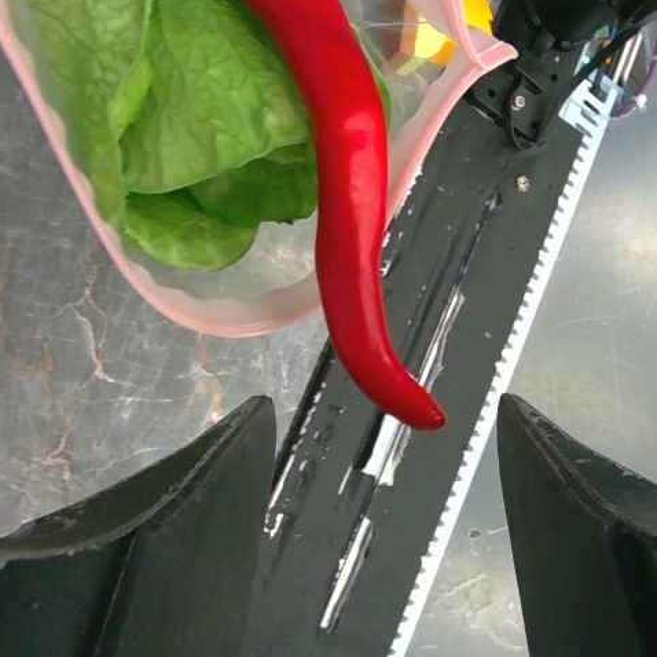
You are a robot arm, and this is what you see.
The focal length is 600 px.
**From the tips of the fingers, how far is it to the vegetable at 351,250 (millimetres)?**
It measures 39 millimetres.

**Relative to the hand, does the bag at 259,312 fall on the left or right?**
Easy: left.

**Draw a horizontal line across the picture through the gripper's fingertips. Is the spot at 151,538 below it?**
Yes.

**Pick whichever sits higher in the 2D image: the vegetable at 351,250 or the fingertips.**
The vegetable at 351,250 is higher in the 2D image.

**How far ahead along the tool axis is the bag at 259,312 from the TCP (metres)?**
Estimated 0.039 metres.

